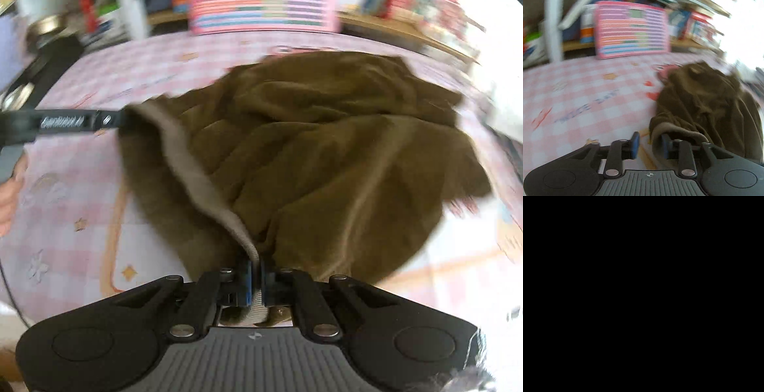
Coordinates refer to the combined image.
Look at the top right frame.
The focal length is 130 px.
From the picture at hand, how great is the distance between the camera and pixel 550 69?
1.040 feet

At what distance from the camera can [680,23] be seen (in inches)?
22.51

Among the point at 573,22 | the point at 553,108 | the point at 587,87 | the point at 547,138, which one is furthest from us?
the point at 573,22

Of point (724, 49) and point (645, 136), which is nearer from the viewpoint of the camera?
point (645, 136)

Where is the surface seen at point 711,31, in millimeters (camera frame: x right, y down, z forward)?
(401, -410, 632)

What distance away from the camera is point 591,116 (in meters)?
0.22

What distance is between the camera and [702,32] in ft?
2.04

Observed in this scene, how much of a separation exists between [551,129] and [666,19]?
0.56m

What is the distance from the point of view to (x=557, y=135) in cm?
17.8

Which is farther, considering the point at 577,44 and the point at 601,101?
the point at 577,44

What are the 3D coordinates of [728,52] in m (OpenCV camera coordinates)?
(0.495, -0.274, 0.612)

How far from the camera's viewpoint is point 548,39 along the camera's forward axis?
29.2 centimetres

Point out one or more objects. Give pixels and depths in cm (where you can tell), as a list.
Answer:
- pink striped box [631, 30]: 41.7 cm
- hem [678, 131]: 13.3 cm
- garment [705, 105]
- pink checked cloth [581, 96]: 25.6 cm
- white post [553, 23]: 27.0 cm

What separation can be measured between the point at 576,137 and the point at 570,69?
0.758 ft

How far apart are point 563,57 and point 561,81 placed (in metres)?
0.15

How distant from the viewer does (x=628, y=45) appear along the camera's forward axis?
0.43 m

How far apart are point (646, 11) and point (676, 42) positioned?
23.4 cm

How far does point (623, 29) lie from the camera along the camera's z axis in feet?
1.31
